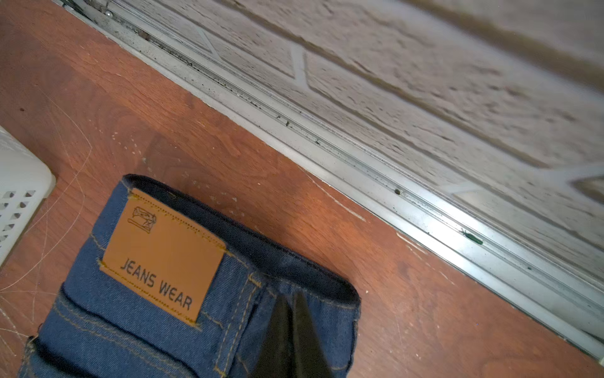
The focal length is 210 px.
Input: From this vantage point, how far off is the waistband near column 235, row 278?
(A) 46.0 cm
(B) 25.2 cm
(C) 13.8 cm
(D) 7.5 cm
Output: (C) 13.8 cm
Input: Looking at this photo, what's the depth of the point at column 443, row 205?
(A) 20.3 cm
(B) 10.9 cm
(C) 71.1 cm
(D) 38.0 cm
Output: (A) 20.3 cm
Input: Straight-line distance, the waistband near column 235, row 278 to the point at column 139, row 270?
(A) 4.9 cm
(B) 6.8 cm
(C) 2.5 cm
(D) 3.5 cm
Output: (B) 6.8 cm
